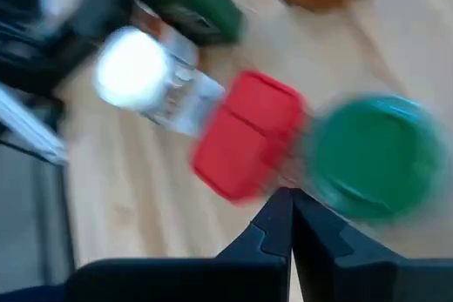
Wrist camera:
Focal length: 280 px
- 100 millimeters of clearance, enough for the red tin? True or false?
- true
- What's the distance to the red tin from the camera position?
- Measured from the camera, the red tin is 139 millimeters away.
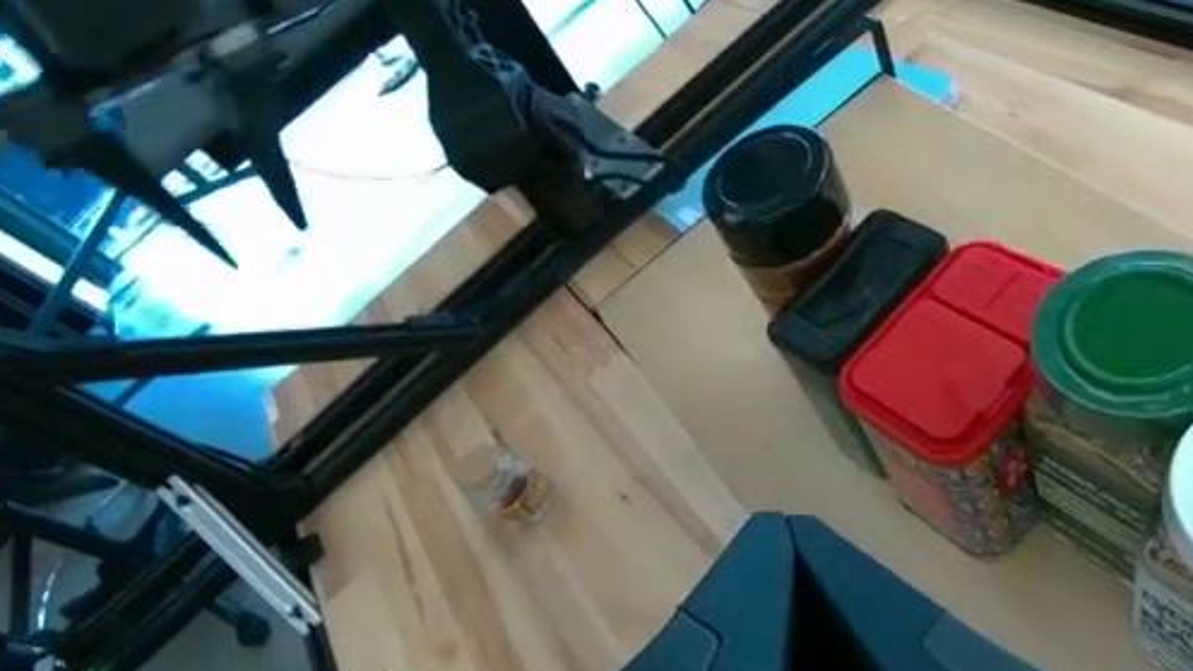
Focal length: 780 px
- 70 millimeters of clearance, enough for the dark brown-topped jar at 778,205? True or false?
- true
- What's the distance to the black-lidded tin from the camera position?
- Measured from the camera, the black-lidded tin is 243 millimeters away.
